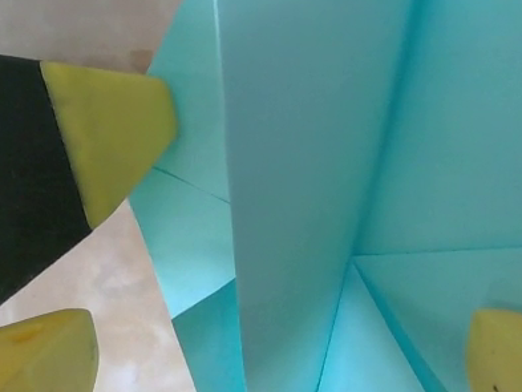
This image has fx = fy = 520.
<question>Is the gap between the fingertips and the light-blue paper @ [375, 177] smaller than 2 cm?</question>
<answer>No</answer>
